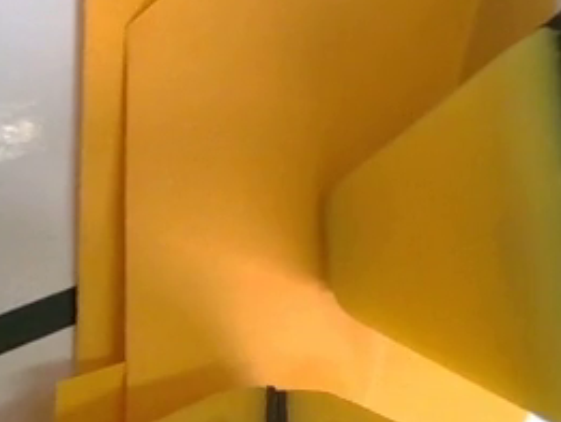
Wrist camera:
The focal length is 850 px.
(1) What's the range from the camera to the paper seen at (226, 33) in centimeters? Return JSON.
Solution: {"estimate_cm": 10}
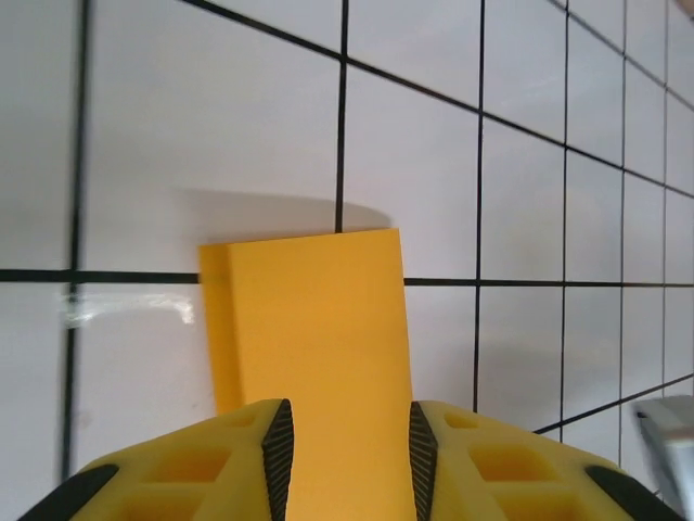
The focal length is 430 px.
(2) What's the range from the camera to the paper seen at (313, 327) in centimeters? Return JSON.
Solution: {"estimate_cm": 18}
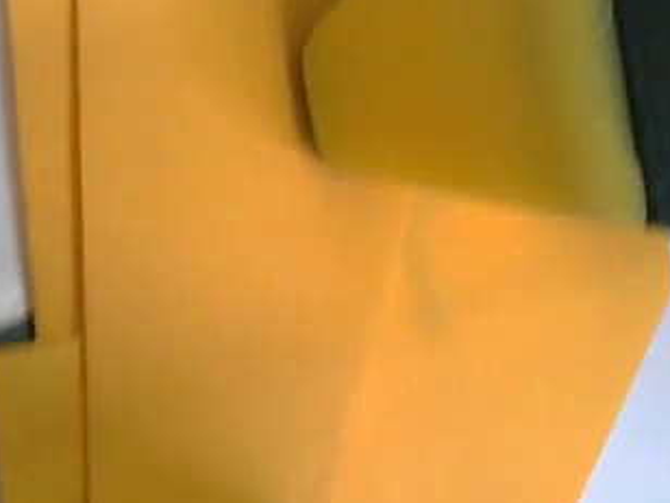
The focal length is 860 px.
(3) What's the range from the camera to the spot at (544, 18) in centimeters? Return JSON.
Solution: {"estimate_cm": 7}
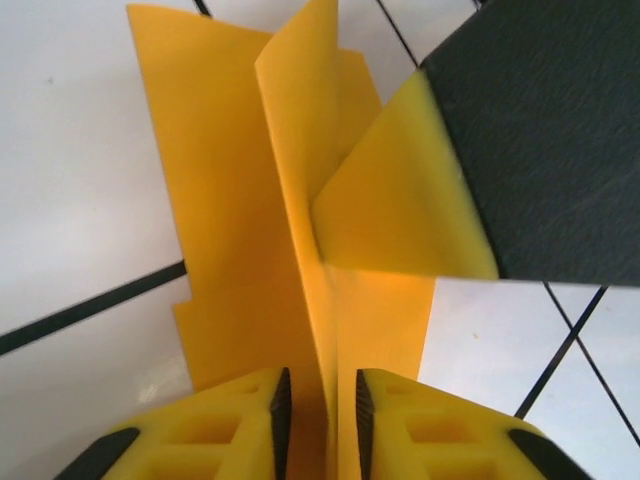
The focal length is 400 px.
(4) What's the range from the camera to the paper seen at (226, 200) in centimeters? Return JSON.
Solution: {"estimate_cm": 11}
